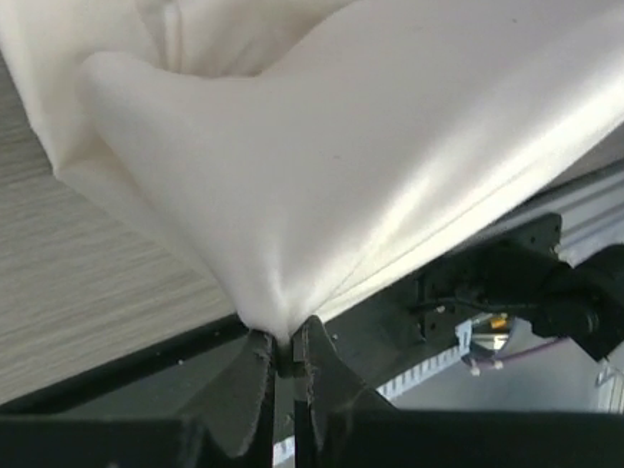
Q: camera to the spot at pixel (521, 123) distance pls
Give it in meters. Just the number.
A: 0.179
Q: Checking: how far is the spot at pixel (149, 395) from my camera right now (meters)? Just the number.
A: 0.356
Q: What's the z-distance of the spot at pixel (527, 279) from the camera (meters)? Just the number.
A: 0.485
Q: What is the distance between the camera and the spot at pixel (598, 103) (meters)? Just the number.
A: 0.191
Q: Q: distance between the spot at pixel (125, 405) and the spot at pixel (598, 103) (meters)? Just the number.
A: 0.306
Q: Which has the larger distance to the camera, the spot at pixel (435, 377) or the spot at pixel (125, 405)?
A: spot at pixel (435, 377)
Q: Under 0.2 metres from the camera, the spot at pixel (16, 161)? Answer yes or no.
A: no
